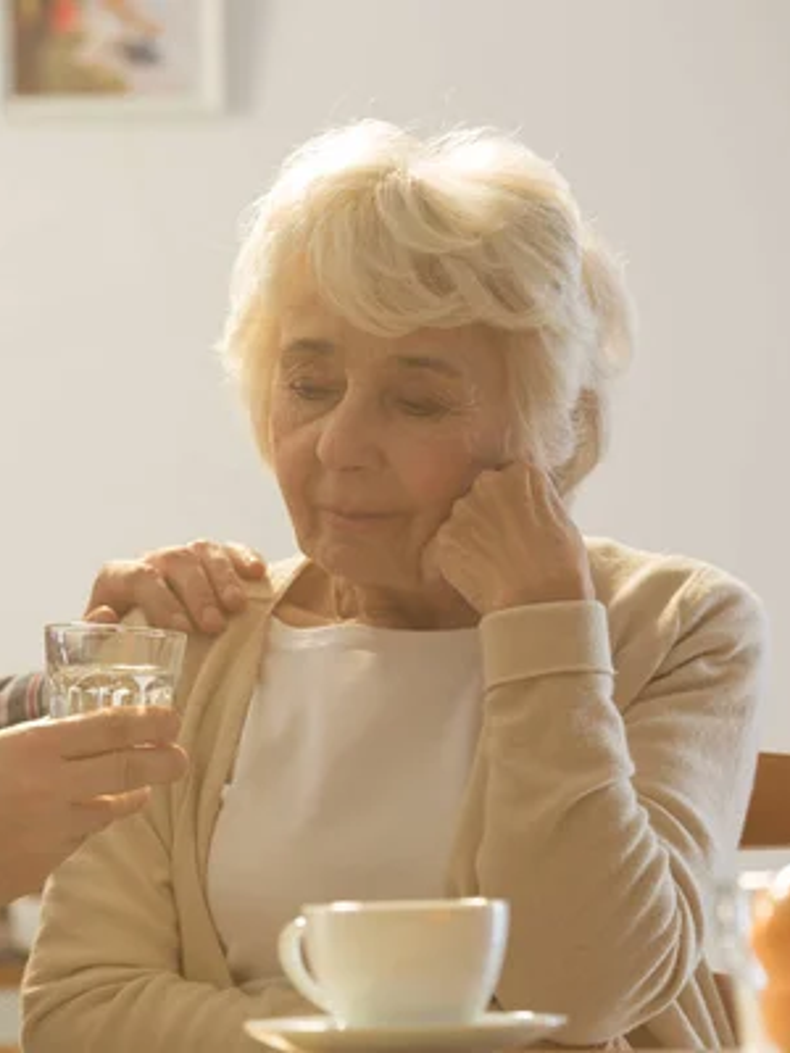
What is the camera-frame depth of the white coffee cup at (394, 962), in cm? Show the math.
Edges: (280, 962), (505, 956)
Actual size across the line of sight ≈ 10.1 cm
Apparent size = sqrt((505 - 280)^2 + (962 - 956)^2) = 225 px
Focal length ≈ 4170 px
Depth = focal length * actual size / apparent size = 4170 * 10.1 / 225 = 187.2 cm
